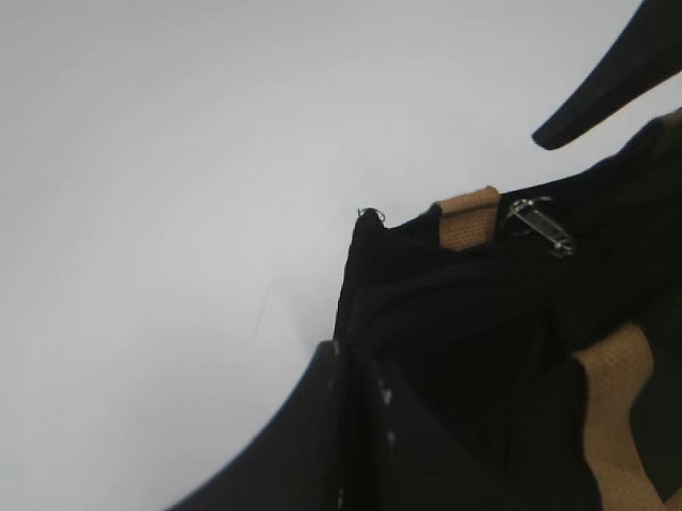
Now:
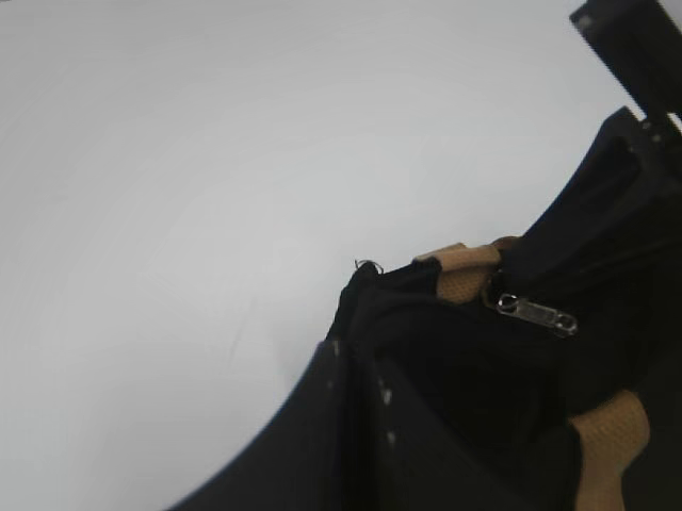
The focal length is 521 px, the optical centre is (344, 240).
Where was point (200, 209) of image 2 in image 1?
[222, 186]
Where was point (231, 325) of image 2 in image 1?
[257, 299]
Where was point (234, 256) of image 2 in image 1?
[257, 231]
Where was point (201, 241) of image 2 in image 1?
[224, 217]
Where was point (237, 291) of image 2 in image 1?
[261, 265]
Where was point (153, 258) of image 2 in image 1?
[178, 235]
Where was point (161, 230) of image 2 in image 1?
[184, 208]
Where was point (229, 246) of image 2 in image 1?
[252, 221]
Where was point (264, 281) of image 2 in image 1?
[288, 255]
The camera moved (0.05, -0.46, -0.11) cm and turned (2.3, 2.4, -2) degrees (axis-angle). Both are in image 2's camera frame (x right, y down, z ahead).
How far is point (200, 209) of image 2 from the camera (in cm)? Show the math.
Same point in image 1: (222, 186)
Lens distortion: small
Without the rotation = (222, 186) rotated by (-2.3, -2.4, 2) degrees = (201, 202)
Parallax in y = 202 - 209 = -7 px, too small to triangulate
Depth by eye ≈ 37.0 cm
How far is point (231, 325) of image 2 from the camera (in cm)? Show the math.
Same point in image 1: (257, 299)
Lens distortion: small
Without the rotation = (257, 299) rotated by (-2.3, -2.4, 2) degrees = (231, 317)
Parallax in y = 317 - 325 = -8 px, too small to triangulate
Depth by eye ≈ 32.4 cm
